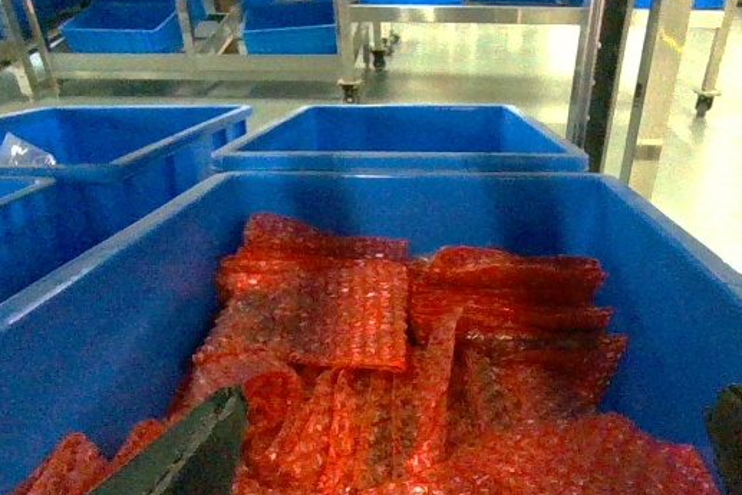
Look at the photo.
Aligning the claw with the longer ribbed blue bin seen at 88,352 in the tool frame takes 17.9 cm left and 11.0 cm down.
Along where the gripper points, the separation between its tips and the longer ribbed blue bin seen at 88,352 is 15.2 cm.
